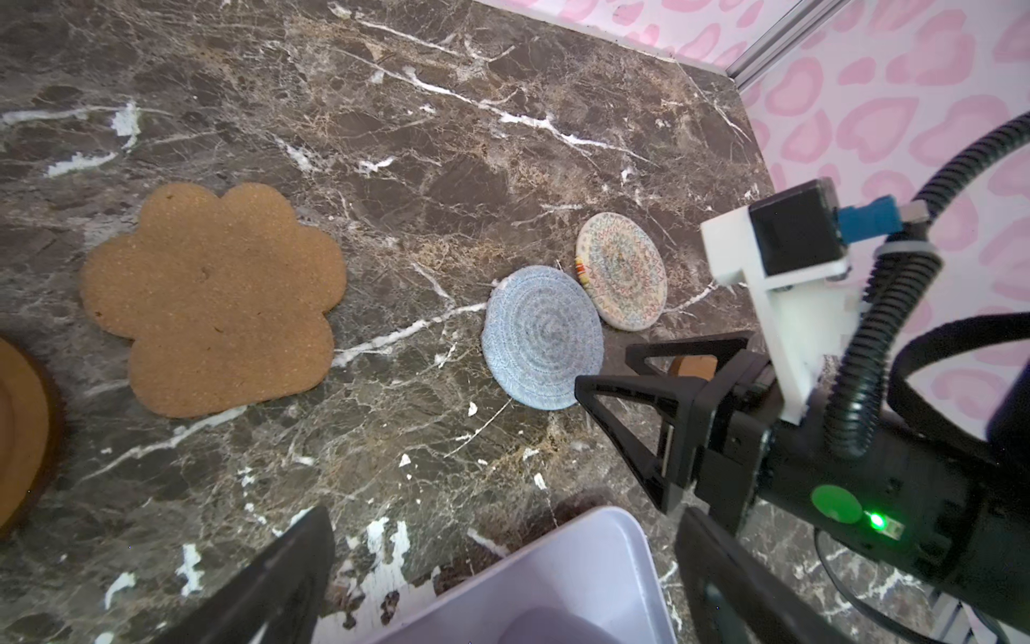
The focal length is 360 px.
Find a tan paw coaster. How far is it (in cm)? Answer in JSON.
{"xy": [223, 283], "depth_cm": 19.7}
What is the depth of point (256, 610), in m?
0.07
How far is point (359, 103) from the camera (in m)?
0.27
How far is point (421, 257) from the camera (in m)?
0.26
